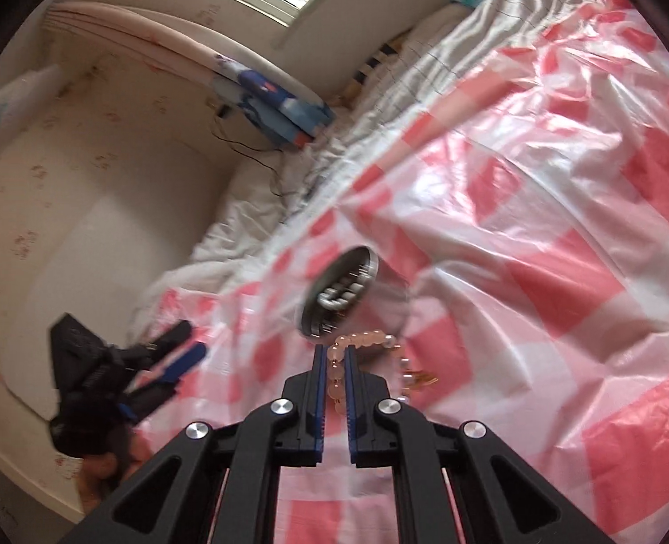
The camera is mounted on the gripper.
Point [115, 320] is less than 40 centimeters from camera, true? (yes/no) no
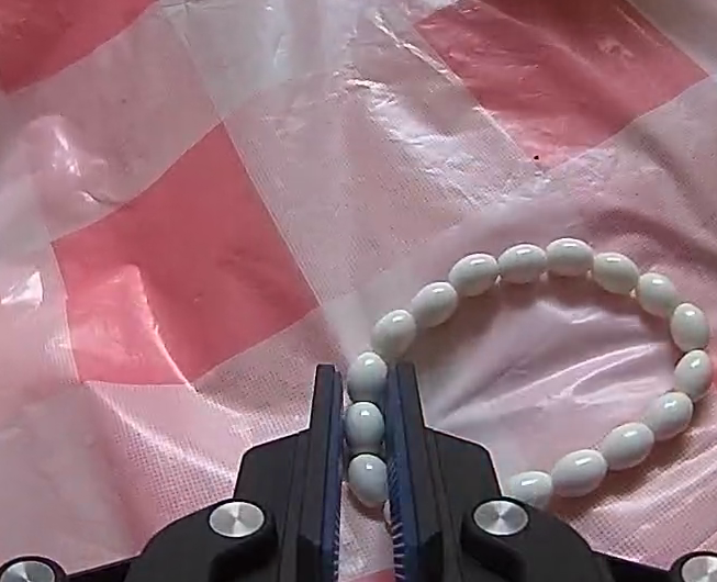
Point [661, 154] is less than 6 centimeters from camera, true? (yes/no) no
